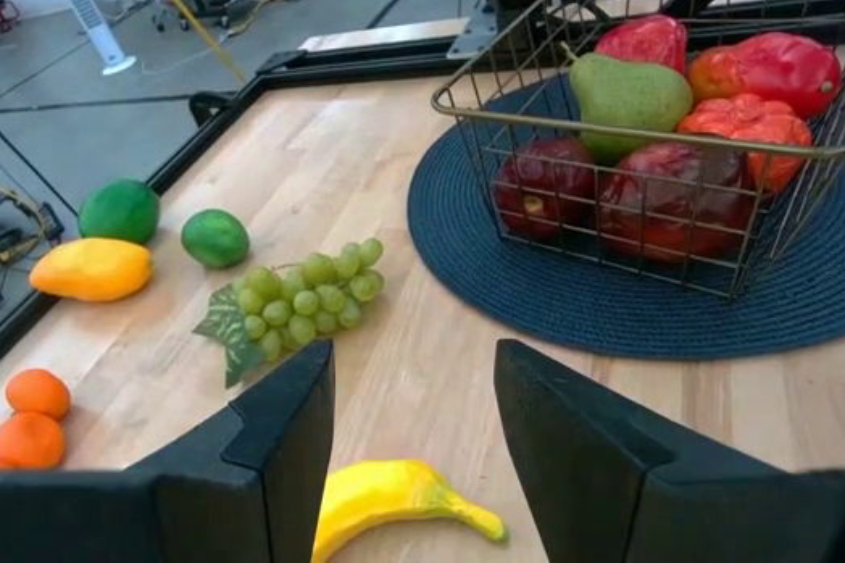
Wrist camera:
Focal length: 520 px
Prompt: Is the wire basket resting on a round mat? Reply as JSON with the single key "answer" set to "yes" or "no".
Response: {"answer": "yes"}

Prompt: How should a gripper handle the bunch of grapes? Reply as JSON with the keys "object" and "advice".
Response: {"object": "bunch of grapes", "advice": "Close gently around the middle of the bunch and lift slowly, so the grapes aren't squeezed or pulled off."}

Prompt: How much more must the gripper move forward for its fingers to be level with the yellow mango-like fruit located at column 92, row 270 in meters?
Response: 0.340

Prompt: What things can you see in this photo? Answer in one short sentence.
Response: A wooden table holds a banana, a bunch of green grapes, two orange fruits, a yellow fruit, two green fruits, and a wire basket of mixed produce on a dark blue round mat.

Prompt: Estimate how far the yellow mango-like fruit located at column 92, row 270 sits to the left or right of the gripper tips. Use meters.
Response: left: 0.255

